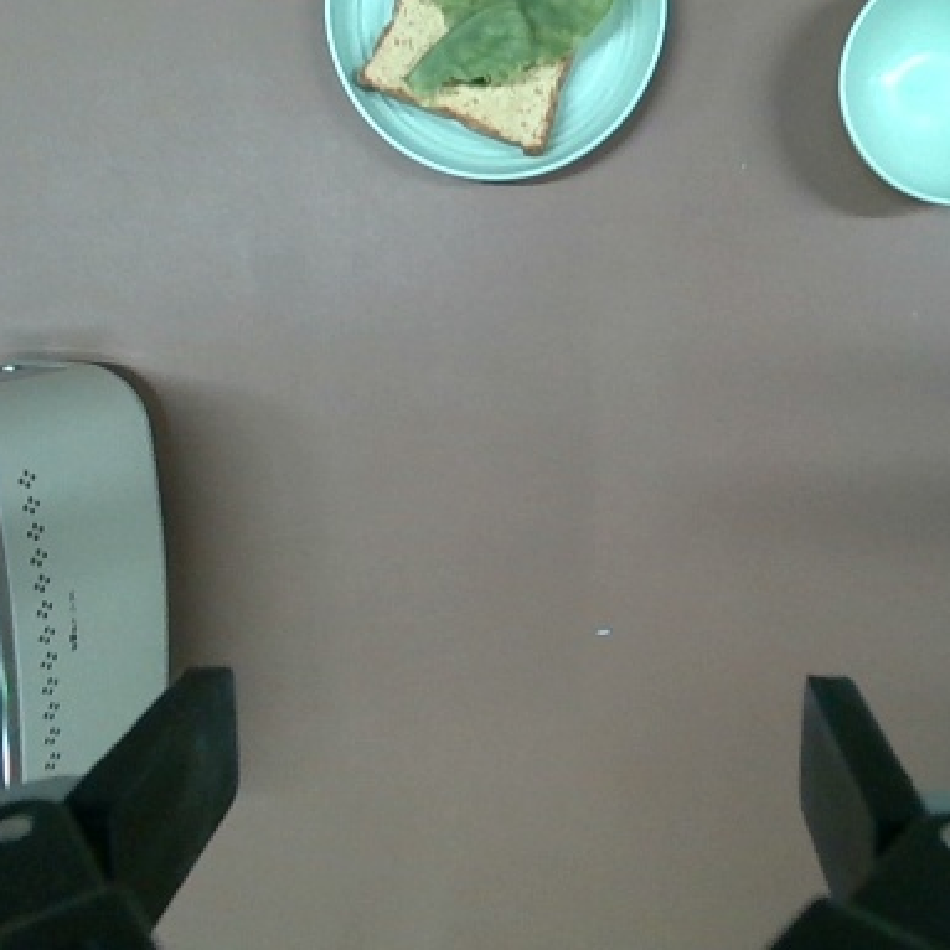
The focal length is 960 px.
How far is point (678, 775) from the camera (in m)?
0.61
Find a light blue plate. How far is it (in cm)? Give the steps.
Location: (613, 63)
Edge pixels: (326, 4), (665, 4)
Size in pixels = 665 - 326 = 339 px
Real size ≈ 19.8 cm
Distance = focal length * real size / size in pixels = 960 * 19.8 / 339 = 56.1 cm
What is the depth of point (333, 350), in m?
0.60
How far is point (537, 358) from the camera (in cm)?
59.4
